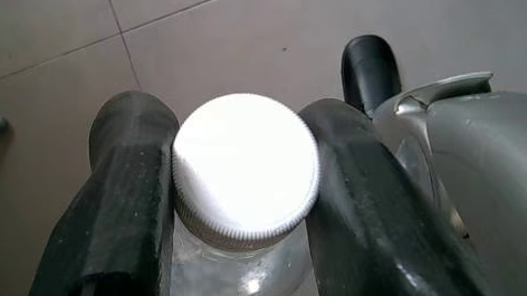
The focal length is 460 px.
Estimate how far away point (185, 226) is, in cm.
8.7
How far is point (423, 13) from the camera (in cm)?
60.2
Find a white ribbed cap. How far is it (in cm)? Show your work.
Position in the image: (245, 152)
Endpoints: (246, 94), (246, 248)
Size in the image = 248 - 94 = 154 px
Real size: about 2.8 cm
Distance from the camera = focal length * real size / size in the image = 460 * 2.8 / 154 = 8.4 cm
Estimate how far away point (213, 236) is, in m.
0.079
